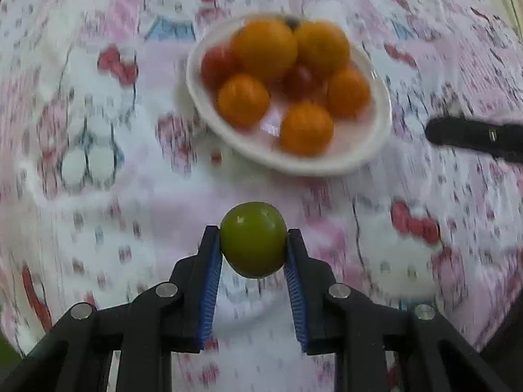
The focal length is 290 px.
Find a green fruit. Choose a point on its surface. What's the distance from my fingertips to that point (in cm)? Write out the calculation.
Where the fingertips would meet: at (250, 239), depth ~ 13.1 cm
Green fruit: at (253, 231), depth ~ 11.2 cm
Forward = object depth - fingertip depth = 11.2 - 13.1 = -1.9 cm
Right of the fingertips ~ 0.1 cm
Down from the fingertips ~ -0.8 cm
Total distance = sqrt(forward**2 + right**2 + down**2) = sqrt((-1.9)**2 + 0.1**2 + (-0.8)**2) = 2.1 cm
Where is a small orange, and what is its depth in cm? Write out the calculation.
Pixel: (307, 126)
Opposite edges: (283, 118), (329, 141)
Span in pixels = sqrt((329 - 283)**2 + (141 - 118)**2) = 51 px
Actual span ~ 4.2 cm
Depth = focal length * actual span / span in pixels = 290 * 4.2 / 51 = 23.9 cm
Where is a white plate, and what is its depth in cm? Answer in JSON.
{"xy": [356, 141], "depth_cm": 24.4}
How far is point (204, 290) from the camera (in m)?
0.09
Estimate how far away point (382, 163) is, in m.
0.25
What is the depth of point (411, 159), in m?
0.26
